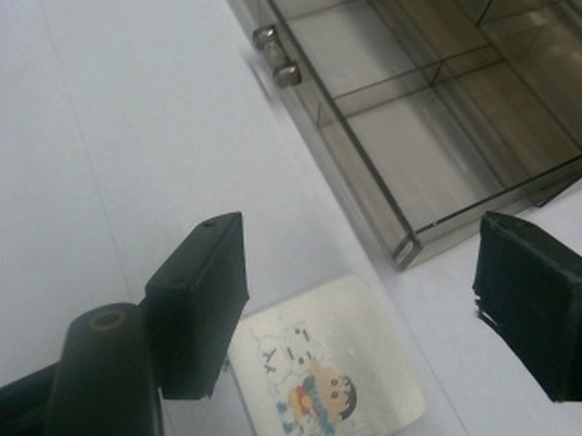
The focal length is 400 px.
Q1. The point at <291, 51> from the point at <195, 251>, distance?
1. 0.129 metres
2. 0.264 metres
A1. 1

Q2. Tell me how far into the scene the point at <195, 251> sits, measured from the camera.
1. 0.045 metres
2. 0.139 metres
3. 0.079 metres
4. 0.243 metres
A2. 3

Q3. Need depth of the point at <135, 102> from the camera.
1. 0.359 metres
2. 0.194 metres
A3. 2

